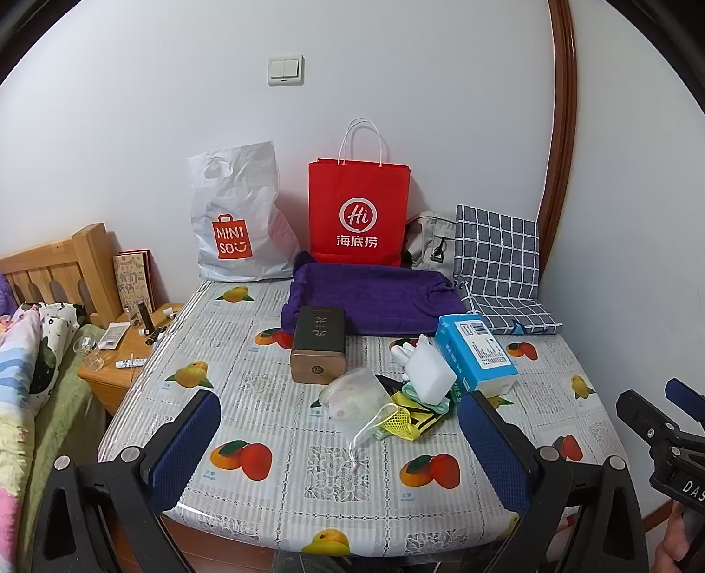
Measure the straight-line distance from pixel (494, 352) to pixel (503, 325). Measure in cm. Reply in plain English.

Roughly 14.6 cm.

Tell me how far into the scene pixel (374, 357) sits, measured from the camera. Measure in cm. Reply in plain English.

Maybe 48.2 cm.

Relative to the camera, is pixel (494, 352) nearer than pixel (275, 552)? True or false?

False

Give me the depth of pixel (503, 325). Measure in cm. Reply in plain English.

Its depth is about 54.2 cm.

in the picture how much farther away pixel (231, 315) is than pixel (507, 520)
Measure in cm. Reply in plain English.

by 31.8 cm

